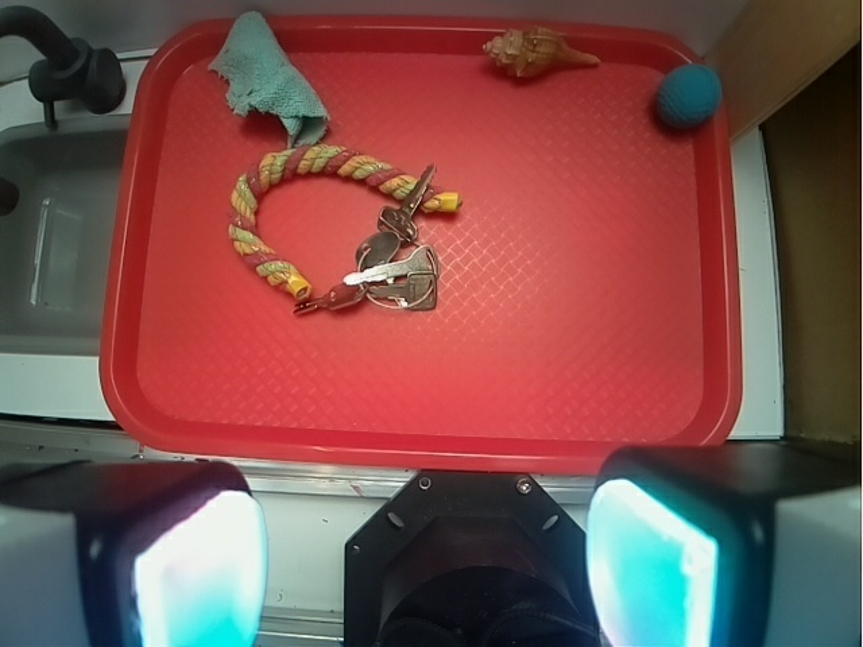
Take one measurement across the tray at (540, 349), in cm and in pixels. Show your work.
Physical span ~ 41.8 cm
Edge pixels: (116, 232), (735, 253)
Span in the image = sqrt((735 - 116)**2 + (253 - 232)**2) = 619 px
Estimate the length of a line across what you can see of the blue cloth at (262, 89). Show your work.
Physical span ~ 5.0 cm
Edge pixels: (232, 111), (294, 67)
Span in the image = sqrt((294 - 232)**2 + (111 - 67)**2) = 76 px
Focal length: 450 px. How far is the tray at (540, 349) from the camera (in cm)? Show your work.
Depth = focal length * physical span / span in the image = 450 * 41.8 / 619 = 30.4 cm
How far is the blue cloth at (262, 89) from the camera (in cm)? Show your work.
Depth = focal length * physical span / span in the image = 450 * 5.0 / 76 = 29.6 cm
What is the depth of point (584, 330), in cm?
28.7
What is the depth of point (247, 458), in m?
0.285
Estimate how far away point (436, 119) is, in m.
0.306
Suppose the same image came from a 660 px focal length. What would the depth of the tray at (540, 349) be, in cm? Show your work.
Depth = focal length * physical span / span in the image = 660 * 41.8 / 619 = 44.6 cm
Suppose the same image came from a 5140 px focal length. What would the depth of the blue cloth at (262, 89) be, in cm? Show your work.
Depth = focal length * physical span / span in the image = 5140 * 5.0 / 76 = 338.2 cm
